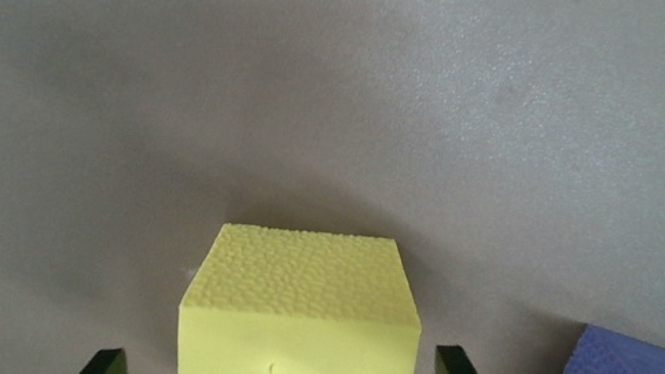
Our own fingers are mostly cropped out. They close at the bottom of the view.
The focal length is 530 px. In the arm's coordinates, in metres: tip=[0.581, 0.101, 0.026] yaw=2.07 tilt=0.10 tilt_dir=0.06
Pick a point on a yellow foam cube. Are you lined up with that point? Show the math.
Yellow foam cube: pixel (296, 370)
Where the gripper would land: (281, 358)
Gap right in the image ≈ 0.006 m
Gap up in the image ≈ 0.016 m, after correcting for the viewing angle (in raw pixels, the point is below the landing spot)
Image right, in the arm's axes = (cos(yaw), sin(yaw)) = (cos(2.07), sin(2.07)) = (-0.479, 0.878)
Image up, in the arm's axes = (-sin(yaw), cos(yaw)) = (-0.878, -0.479)
Move = gap right × image right + gap up × image up = 0.006 × (-0.479, 0.878) + 0.016 × (-0.878, -0.479) = (-0.017, -0.002) m
New position = tip + move = (0.581, 0.101) + (-0.017, -0.002) = (0.564, 0.099) m
Length of the move = √((-0.017)² + (-0.002)²) = 0.017 m
Lined up (within 0.02 m)? 0.017 < 0.02, so yes
